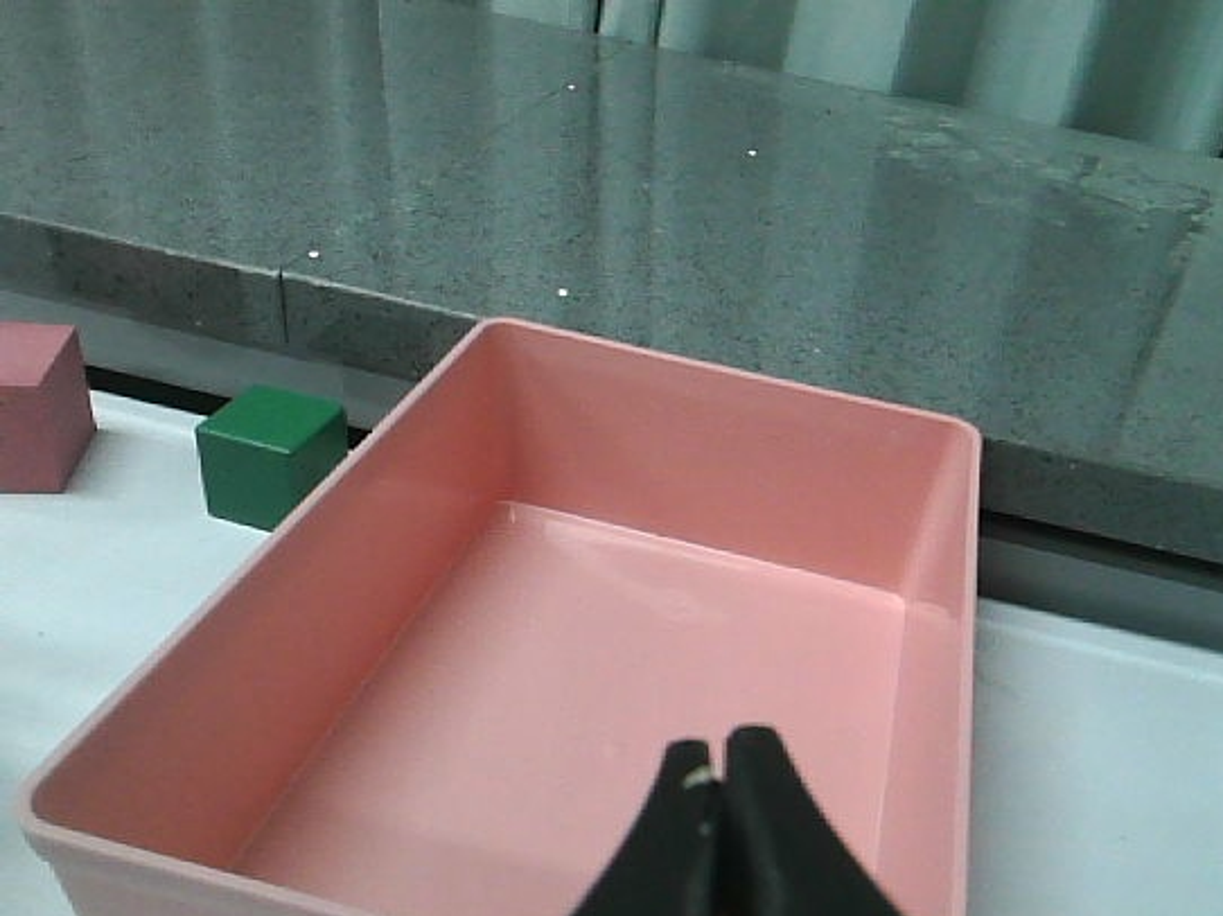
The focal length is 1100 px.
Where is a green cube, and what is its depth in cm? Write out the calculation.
Pixel: (274, 441)
Edges: (208, 504), (315, 397)
Span in the image = √((315 - 208)² + (504 - 397)²) = 151 px
Physical span ≈ 7.2 cm
Depth = focal length × physical span / span in the image = 1100 × 7.2 / 151 = 52.5 cm
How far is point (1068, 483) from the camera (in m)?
0.515
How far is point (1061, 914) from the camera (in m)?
0.413
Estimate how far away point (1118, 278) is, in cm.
71.1
